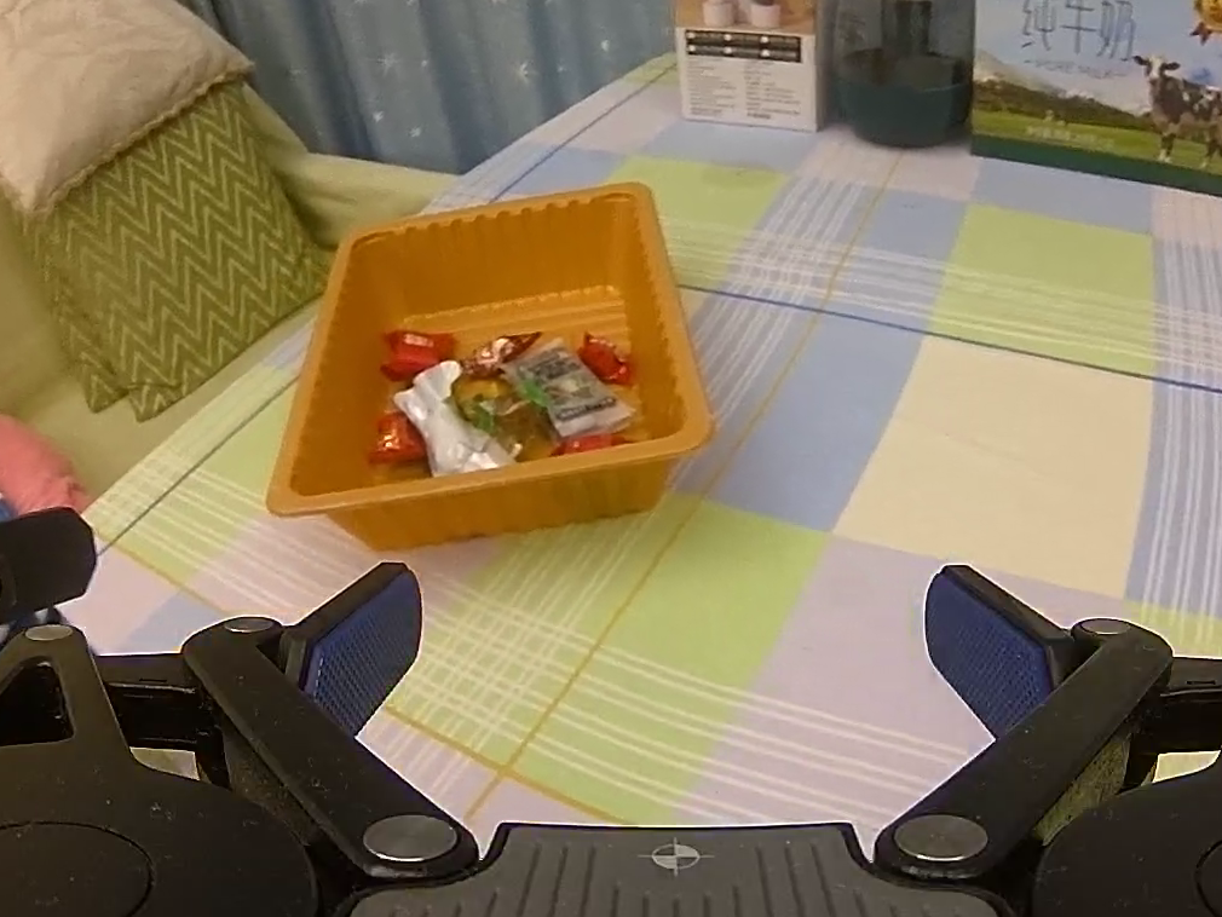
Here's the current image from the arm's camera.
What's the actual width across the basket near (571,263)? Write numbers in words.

twenty-one centimetres

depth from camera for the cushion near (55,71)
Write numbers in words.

ninety-seven centimetres

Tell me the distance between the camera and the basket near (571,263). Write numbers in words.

sixty-two centimetres

